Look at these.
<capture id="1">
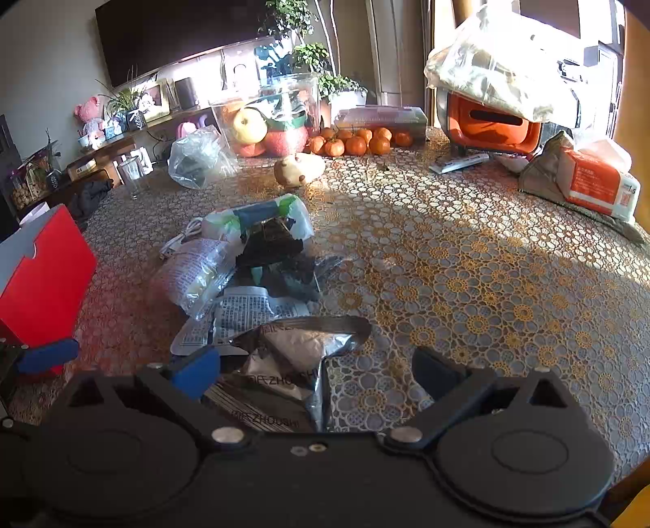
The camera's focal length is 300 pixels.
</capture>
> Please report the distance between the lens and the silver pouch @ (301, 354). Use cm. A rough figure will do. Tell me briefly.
The silver pouch @ (301, 354) sits about 18 centimeters away.
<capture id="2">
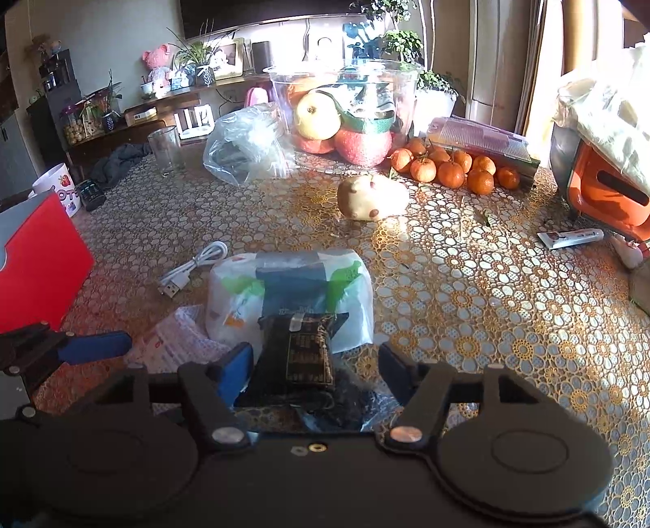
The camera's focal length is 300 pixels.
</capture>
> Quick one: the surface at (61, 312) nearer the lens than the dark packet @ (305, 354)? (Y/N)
N.
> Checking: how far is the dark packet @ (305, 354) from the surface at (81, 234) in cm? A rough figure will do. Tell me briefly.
Straight line: 44 centimeters.
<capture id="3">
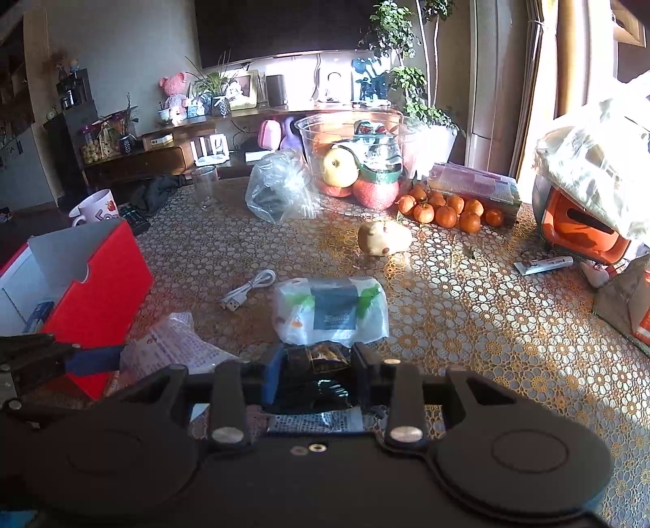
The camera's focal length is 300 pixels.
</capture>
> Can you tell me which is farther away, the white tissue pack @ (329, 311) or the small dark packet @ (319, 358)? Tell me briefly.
It's the white tissue pack.
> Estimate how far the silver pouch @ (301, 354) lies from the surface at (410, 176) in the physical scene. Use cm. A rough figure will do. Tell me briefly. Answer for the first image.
Best guess: 35 centimeters.
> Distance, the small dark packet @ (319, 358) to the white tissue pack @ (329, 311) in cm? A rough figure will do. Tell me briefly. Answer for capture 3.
Estimated: 17 centimeters.
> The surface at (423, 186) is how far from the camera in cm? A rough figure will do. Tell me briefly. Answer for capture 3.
It's about 52 centimeters away.
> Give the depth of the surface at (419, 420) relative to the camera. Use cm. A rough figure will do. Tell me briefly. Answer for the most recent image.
It's 6 centimeters away.
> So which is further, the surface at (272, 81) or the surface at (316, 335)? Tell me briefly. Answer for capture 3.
I'd go with the surface at (272, 81).
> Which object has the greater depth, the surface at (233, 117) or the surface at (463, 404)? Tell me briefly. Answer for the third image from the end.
The surface at (233, 117), by depth.
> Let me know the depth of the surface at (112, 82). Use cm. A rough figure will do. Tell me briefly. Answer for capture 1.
Its depth is about 134 centimeters.
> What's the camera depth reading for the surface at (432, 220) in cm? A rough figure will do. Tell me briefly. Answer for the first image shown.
Its depth is about 34 centimeters.
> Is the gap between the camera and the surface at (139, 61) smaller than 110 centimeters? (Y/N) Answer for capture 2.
N.
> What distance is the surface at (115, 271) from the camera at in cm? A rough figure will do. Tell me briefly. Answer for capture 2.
Roughly 29 centimeters.
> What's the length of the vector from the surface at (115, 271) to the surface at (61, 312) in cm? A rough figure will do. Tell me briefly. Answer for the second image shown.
roughly 8 centimeters
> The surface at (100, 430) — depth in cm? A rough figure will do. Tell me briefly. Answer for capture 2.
The depth is 5 centimeters.
